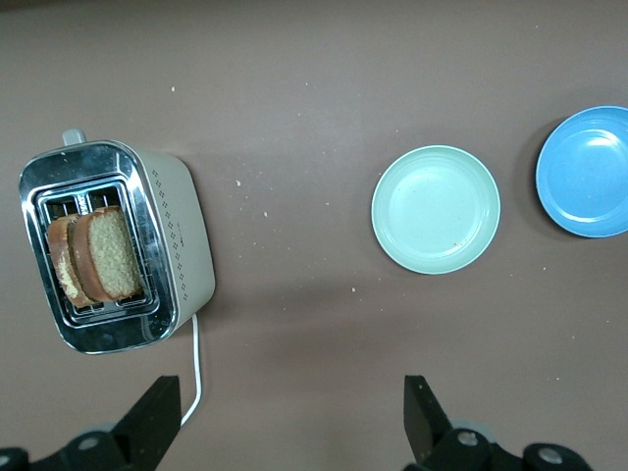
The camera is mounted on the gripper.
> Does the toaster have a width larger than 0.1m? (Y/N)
Y.
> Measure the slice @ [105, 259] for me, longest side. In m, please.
0.100m.
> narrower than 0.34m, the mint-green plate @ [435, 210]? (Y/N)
Y.
